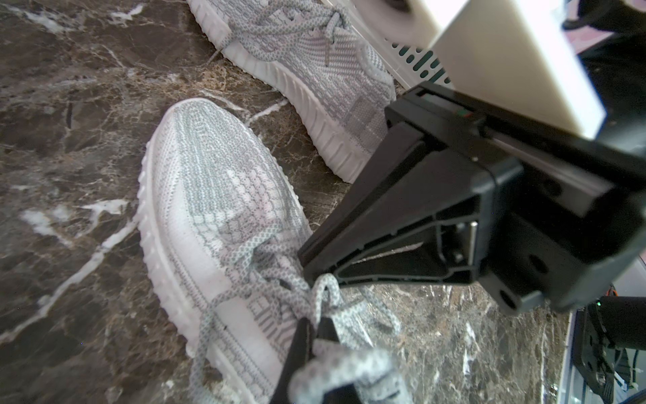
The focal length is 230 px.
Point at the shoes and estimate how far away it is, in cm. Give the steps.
Position in the image: (314, 63)
Edges: (273, 87), (347, 18)
Apparent size = √((347 - 273)² + (87 - 18)²) = 101 px
Physical size ≈ 7.6 cm
Depth = focal length · physical size / apparent size = 230 · 7.6 / 101 = 17.3 cm
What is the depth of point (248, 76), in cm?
19.9
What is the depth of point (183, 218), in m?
0.12
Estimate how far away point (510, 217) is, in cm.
7.9
